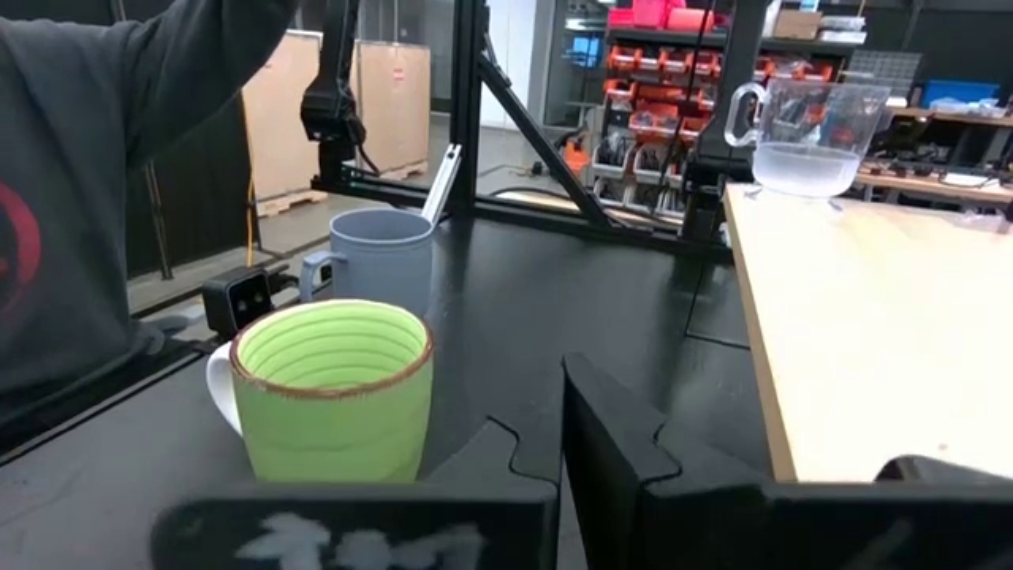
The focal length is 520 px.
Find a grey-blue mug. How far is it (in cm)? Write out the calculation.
Location: (377, 255)
Opposite edges: (322, 251), (431, 266)
Apparent size = √((431 − 322)² + (266 − 251)²) = 110 px
Physical size ≈ 9.1 cm
Depth = focal length × physical size / apparent size = 520 × 9.1 / 110 = 43.0 cm
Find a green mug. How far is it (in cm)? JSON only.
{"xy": [322, 372], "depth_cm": 27.0}
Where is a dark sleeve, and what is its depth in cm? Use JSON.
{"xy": [198, 48], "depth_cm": 47.3}
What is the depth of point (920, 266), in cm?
29.6
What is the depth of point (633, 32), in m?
1.813
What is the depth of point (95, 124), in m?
0.471
